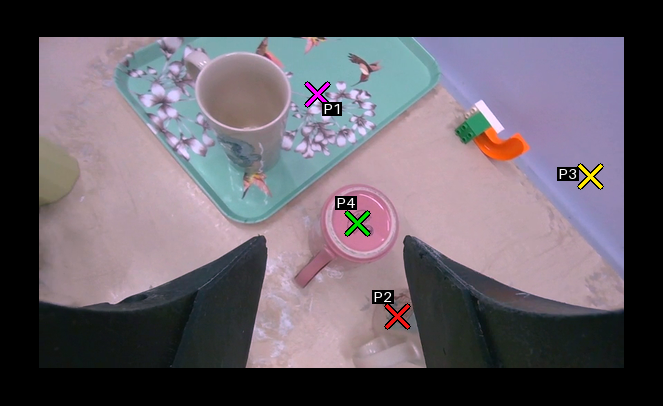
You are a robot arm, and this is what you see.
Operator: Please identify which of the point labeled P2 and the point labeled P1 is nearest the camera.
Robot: The point labeled P2.
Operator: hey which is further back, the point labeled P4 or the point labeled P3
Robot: The point labeled P3.
